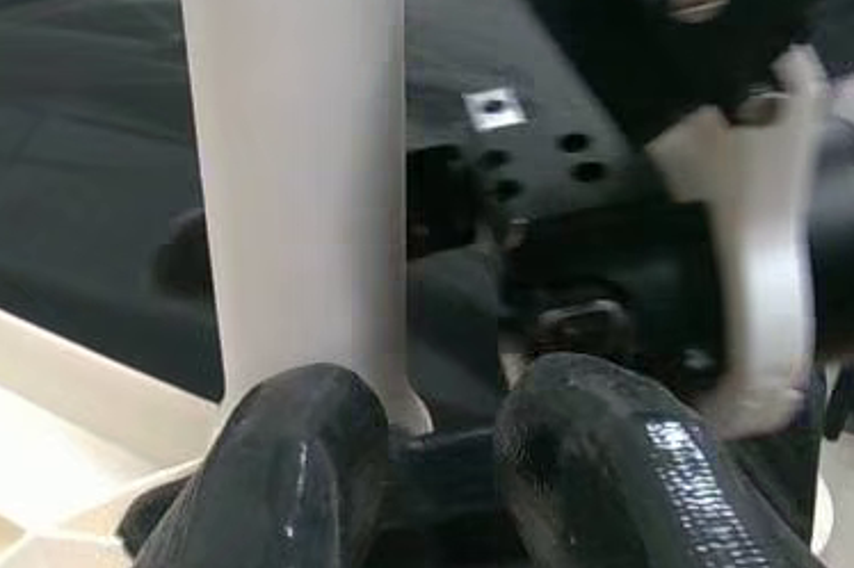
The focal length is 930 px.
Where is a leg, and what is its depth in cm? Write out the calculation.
Pixel: (295, 78)
Edges: (198, 122), (403, 113)
Size in pixels = √((403 − 198)² + (122 − 113)²) = 205 px
Actual size ≈ 3.3 cm
Depth = focal length × actual size ÷ size in pixels = 930 × 3.3 ÷ 205 = 15.0 cm
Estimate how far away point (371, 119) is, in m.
0.14
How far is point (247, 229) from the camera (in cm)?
15.1
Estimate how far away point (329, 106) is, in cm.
14.0
